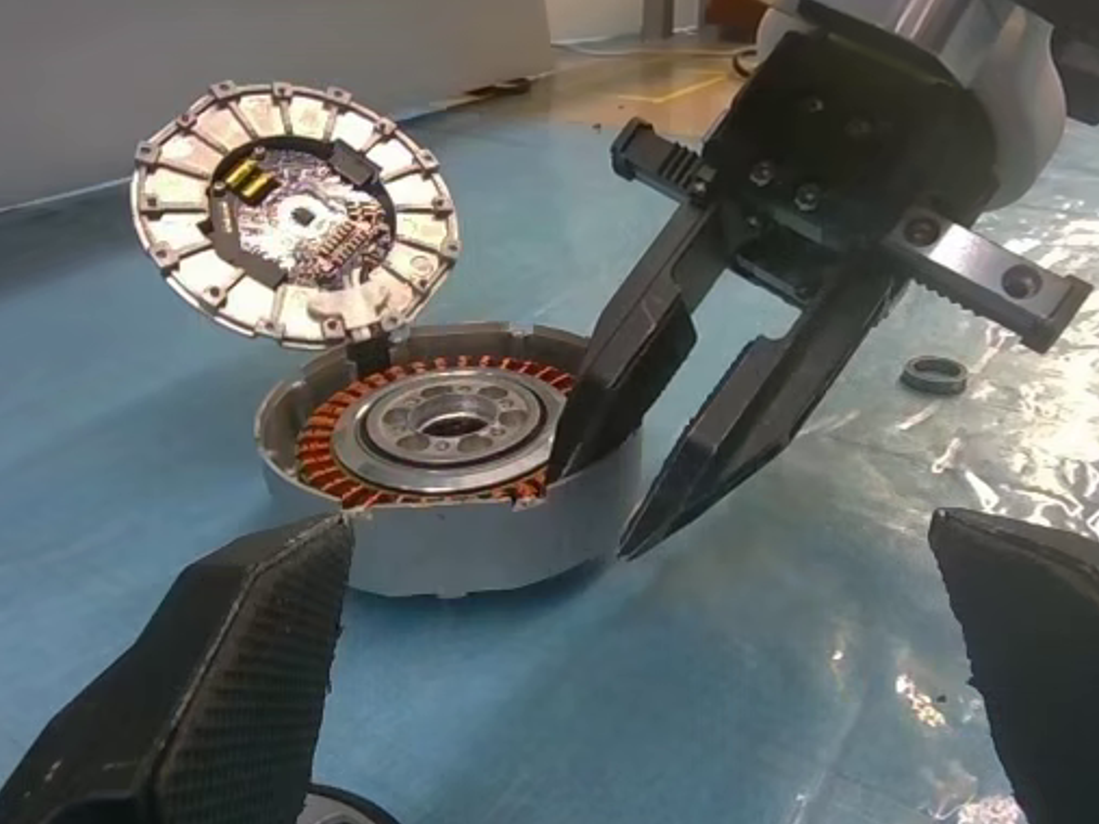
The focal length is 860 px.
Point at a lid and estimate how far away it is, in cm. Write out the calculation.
Position in the image: (287, 209)
Opposite edges: (133, 215), (454, 215)
Apparent size = 454 - 133 = 321 px
Actual size ≈ 8.9 cm
Distance = focal length * actual size / apparent size = 860 * 8.9 / 321 = 23.8 cm
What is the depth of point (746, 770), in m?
0.17
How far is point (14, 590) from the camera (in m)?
0.22
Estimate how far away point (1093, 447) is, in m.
0.25
